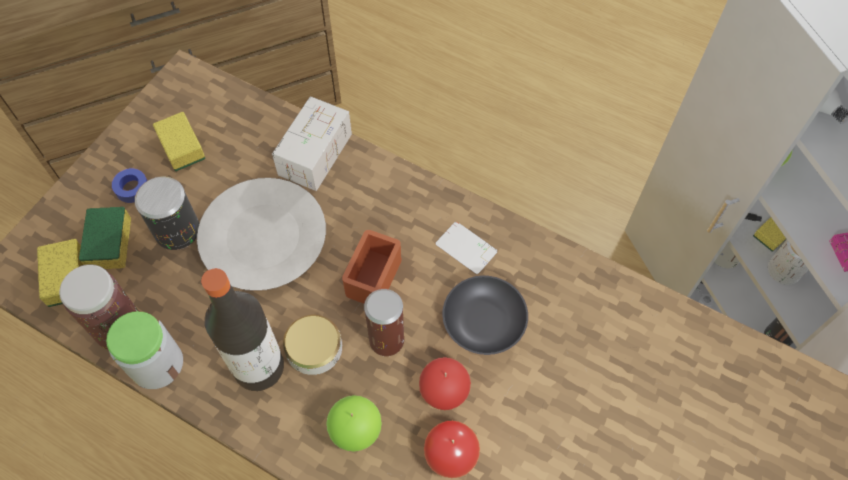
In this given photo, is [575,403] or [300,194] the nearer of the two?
[575,403]

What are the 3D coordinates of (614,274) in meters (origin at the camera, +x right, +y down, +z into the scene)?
(0.301, 0.055, 1.311)

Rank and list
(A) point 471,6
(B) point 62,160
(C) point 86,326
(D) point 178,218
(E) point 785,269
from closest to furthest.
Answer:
(C) point 86,326, (D) point 178,218, (E) point 785,269, (B) point 62,160, (A) point 471,6

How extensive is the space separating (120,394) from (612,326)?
1.403 metres

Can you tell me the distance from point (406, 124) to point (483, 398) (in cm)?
146.0

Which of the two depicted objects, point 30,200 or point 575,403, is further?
point 30,200

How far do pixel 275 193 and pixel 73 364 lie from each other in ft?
3.695

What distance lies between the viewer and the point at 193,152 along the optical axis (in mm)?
1380

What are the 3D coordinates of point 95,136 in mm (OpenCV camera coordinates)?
(-893, -282, 2254)

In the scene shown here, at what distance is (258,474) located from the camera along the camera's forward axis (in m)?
2.041

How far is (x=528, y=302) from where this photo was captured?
128.7cm

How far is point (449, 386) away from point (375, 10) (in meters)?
1.890

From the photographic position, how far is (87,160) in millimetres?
1408

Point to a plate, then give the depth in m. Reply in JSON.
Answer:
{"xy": [262, 233], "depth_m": 1.338}

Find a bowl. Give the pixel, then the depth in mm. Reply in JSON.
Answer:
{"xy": [485, 315], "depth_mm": 1272}

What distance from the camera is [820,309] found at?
5.933ft

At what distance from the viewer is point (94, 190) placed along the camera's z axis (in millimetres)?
1380

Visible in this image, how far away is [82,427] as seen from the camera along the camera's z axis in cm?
209.4

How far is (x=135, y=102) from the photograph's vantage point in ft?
4.812
